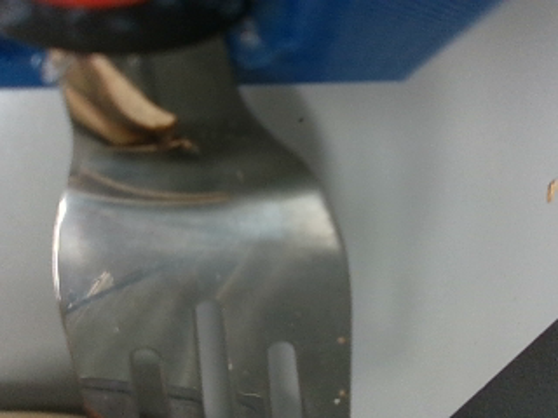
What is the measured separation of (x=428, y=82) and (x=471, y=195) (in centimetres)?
3.4

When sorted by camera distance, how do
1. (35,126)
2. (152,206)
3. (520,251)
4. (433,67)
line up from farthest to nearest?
(520,251) > (433,67) > (35,126) > (152,206)

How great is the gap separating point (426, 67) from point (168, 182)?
7.0cm

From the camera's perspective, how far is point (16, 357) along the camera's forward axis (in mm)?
117

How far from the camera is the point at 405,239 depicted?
0.451 ft

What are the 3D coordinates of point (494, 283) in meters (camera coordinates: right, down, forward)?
(0.059, 0.022, 0.152)

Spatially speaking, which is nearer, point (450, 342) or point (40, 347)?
point (40, 347)

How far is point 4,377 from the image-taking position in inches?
4.62

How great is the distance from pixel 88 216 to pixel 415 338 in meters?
0.102

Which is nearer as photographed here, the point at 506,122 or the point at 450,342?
the point at 506,122

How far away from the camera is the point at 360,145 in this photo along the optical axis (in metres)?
0.124

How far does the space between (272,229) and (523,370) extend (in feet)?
0.400

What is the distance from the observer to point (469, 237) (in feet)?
0.472

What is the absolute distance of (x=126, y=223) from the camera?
0.267 ft

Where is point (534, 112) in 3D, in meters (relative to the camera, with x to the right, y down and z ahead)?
(0.063, -0.024, 0.136)

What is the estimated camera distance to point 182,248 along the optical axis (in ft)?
0.271

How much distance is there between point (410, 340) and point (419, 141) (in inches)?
2.25

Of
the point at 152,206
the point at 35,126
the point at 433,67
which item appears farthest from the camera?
the point at 433,67

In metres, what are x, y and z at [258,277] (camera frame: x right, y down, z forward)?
(-0.005, 0.011, 0.085)

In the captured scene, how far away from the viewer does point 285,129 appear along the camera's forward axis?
4.62 inches

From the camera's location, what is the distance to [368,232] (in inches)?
5.24

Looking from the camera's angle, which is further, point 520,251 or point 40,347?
point 520,251
